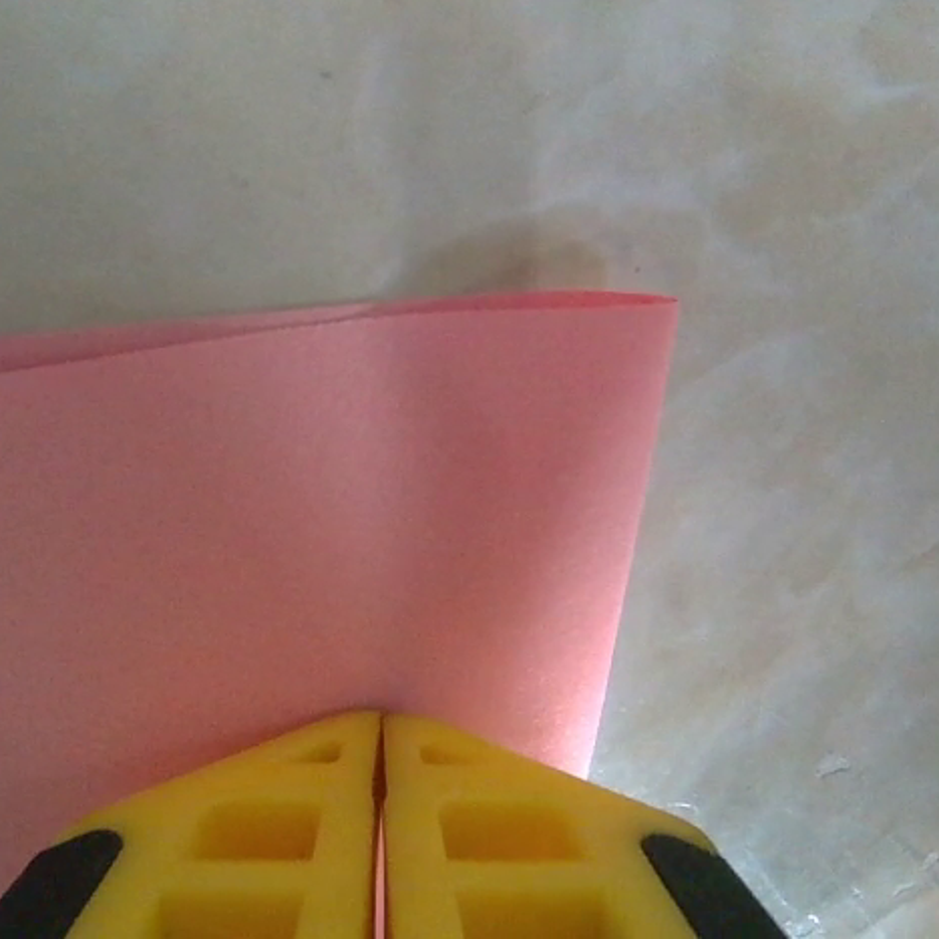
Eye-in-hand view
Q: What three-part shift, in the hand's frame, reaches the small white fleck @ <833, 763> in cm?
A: right 8.8 centimetres, then down 4.8 centimetres, then forward 4.3 centimetres
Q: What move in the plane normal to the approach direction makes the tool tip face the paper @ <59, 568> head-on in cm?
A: left 2.8 centimetres, then up 3.4 centimetres
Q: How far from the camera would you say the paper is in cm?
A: approximately 6.7 centimetres
